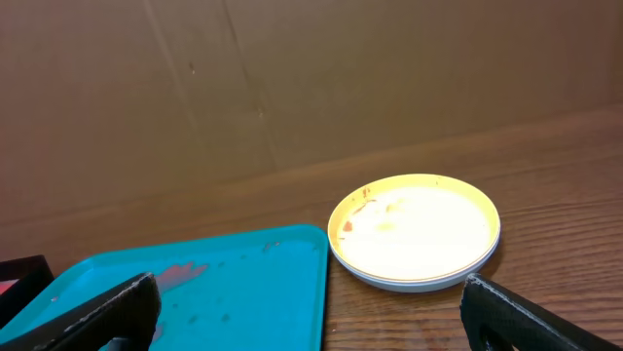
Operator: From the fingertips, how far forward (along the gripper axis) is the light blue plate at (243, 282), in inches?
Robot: 8.4 inches
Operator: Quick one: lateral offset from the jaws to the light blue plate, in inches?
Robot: 3.1 inches left
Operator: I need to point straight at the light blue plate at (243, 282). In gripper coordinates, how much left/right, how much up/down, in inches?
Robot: 3.1 inches left; 7.8 inches down
